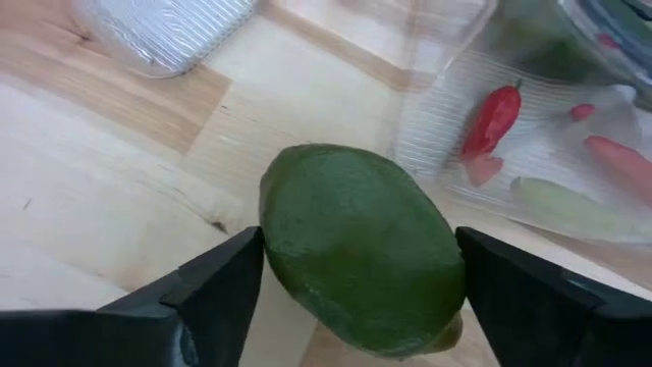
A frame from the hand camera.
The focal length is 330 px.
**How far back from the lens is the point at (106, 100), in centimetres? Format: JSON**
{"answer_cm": 13.1}

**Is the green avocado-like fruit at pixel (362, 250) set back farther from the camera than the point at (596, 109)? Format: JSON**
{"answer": false}

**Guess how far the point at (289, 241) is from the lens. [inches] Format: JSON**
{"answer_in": 3.7}

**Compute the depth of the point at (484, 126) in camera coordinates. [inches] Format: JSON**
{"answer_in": 5.7}

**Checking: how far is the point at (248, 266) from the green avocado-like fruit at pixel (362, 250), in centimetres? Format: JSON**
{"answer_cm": 3.2}

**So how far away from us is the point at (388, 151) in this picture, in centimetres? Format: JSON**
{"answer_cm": 14.5}

